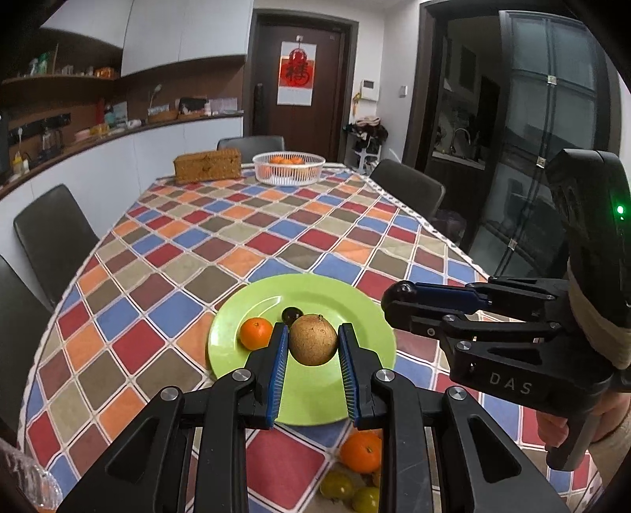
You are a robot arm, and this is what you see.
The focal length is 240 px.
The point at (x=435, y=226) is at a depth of 202cm.
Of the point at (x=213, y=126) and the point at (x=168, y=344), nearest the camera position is the point at (x=168, y=344).
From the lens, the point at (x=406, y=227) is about 59cm away.
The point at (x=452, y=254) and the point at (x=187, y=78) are 223cm apart.
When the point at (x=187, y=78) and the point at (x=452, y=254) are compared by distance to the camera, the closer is the point at (x=452, y=254).
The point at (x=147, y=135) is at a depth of 132cm.
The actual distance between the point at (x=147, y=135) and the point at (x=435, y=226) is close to 257cm.
